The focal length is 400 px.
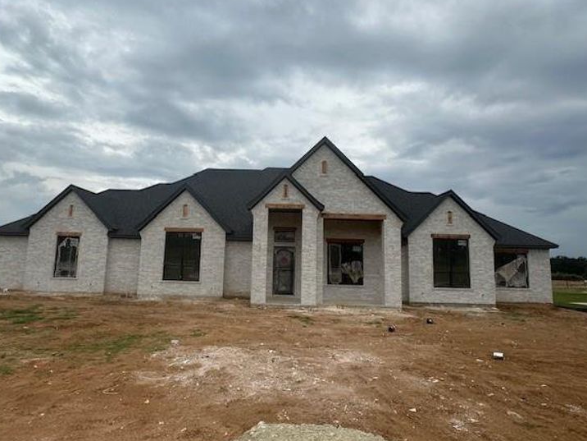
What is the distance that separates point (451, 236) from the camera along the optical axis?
2030cm

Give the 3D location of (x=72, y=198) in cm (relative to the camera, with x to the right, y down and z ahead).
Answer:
(-1199, -120, 2122)

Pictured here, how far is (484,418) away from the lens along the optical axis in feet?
20.8

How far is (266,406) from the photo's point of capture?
6.20m

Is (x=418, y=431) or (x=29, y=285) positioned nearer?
(x=418, y=431)

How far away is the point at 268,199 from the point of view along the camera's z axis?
18.7m

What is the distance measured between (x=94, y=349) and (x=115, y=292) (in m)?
12.1

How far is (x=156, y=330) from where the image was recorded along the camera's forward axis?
12.1 meters

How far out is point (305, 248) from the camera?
60.6 feet

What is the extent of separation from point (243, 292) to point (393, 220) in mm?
8385

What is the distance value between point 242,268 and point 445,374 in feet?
44.6

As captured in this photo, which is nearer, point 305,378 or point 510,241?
point 305,378

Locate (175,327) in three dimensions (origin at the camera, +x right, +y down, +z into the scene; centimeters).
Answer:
(-381, 342, 1272)

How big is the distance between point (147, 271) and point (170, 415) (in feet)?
49.7

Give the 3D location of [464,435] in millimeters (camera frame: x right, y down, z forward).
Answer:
(2397, 3017, 5704)

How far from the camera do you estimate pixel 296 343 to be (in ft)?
35.4

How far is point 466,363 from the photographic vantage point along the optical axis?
9449mm

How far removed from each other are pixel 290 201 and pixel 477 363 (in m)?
11.0

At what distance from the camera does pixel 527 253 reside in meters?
22.0

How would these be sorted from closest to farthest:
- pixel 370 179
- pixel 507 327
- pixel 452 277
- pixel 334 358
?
pixel 334 358
pixel 507 327
pixel 452 277
pixel 370 179

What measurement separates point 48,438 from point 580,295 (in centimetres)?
3795

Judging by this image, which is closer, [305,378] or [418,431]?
[418,431]

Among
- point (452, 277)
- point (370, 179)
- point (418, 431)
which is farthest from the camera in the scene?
point (370, 179)
